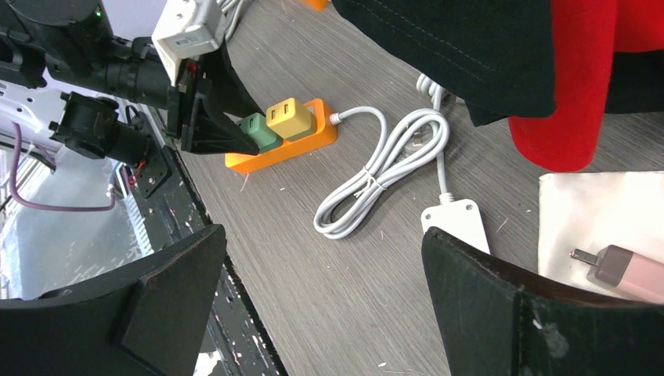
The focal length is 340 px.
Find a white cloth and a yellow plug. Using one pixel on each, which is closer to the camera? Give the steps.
White cloth: at (600, 207), depth: about 26.1 cm
Yellow plug: at (291, 119), depth: about 36.9 cm
Comparison: 26.1 < 36.9
Closer to the camera: white cloth
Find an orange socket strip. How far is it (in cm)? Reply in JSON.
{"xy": [245, 164], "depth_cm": 45.1}
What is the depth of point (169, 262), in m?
0.100
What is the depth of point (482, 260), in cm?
10.0
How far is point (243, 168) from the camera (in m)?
0.464
